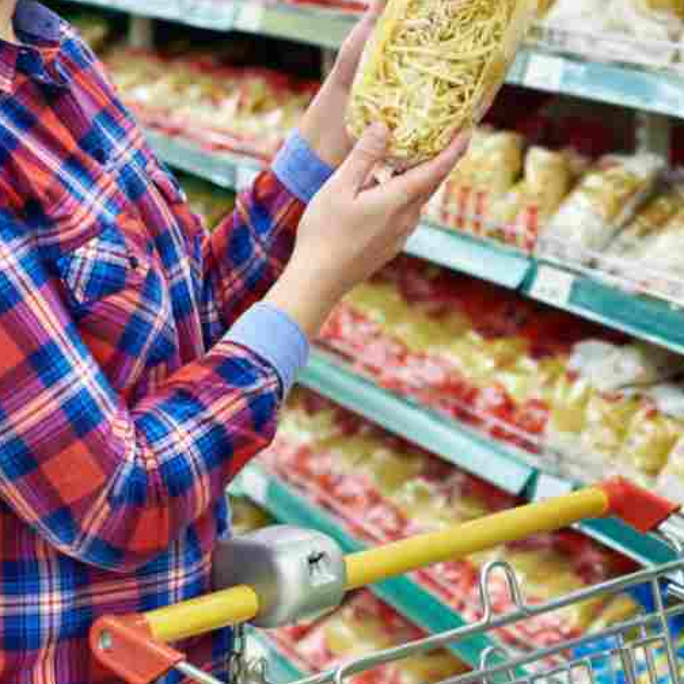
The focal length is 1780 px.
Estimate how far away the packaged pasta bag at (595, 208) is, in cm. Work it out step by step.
Opposite edges: (643, 153), (553, 259)
Physical size ≈ 21.9 cm
Size in the image = √((643 - 553)² + (259 - 153)²) = 139 px
Distance = focal length · physical size / size in the image = 1780 · 21.9 / 139 = 280.4 cm
